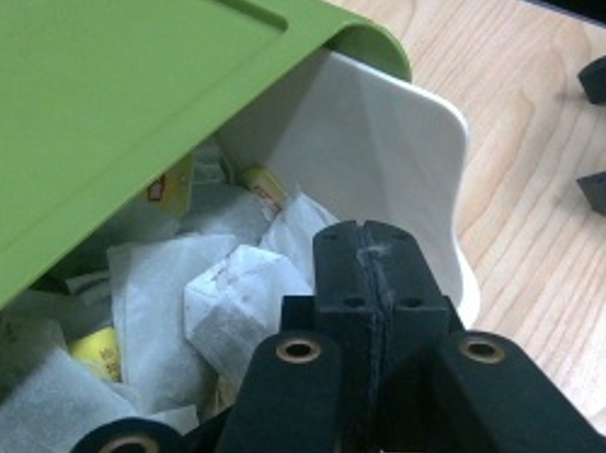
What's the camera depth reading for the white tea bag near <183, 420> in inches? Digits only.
6.0

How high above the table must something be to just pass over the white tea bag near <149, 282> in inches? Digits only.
3.2

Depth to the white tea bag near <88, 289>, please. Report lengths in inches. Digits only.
6.5

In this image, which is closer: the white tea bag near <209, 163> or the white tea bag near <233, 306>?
white tea bag near <233, 306>

